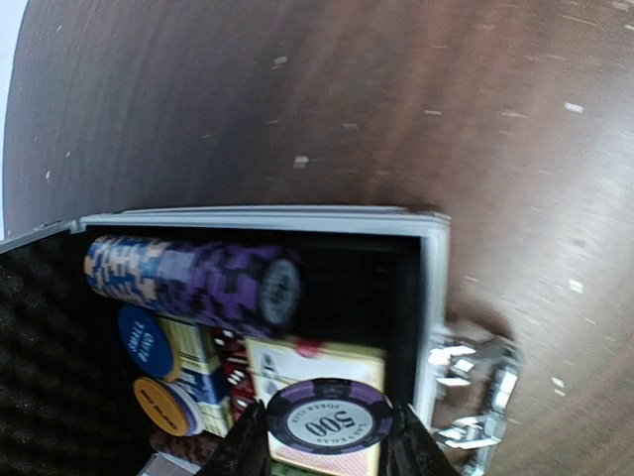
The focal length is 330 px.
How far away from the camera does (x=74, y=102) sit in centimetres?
19.6

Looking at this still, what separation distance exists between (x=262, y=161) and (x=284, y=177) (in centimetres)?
1.4

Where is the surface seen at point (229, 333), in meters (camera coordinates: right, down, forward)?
(-0.048, 0.043, 0.158)

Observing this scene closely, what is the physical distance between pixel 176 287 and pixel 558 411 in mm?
194

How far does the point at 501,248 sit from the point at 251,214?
0.10m

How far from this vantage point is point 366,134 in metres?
0.13

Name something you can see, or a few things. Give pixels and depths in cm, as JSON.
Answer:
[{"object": "purple chip", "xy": [329, 419], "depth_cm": 8.7}, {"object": "open case", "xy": [426, 288], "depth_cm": 10.4}]

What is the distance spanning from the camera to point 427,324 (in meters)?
0.11

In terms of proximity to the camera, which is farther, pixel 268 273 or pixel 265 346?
pixel 265 346

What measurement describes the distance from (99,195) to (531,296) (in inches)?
10.83

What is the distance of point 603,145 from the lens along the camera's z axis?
0.09m

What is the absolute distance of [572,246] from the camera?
109 millimetres

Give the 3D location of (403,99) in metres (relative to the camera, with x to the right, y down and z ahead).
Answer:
(0.031, -0.058, 0.119)

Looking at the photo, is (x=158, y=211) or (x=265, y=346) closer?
(x=265, y=346)

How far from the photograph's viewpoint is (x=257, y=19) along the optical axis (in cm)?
13.0

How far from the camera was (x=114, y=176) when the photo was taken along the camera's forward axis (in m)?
0.20

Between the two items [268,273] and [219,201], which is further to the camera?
[219,201]

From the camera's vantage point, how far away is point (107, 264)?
0.15 meters
